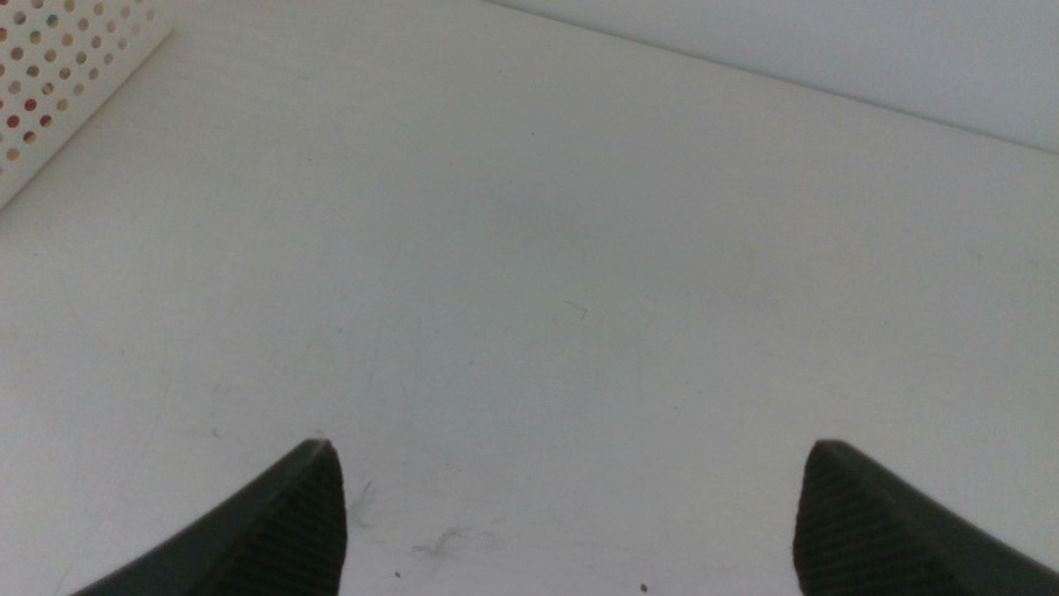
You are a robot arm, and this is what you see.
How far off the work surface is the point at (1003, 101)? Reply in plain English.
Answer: Its height is 3 centimeters.
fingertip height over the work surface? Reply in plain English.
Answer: The tips are 27 centimeters up.
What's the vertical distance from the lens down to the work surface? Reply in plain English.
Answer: It's 39 centimeters up.
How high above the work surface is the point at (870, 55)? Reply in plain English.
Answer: It's 4 centimeters up.
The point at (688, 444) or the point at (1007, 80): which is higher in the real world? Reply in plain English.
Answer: It's the point at (1007, 80).
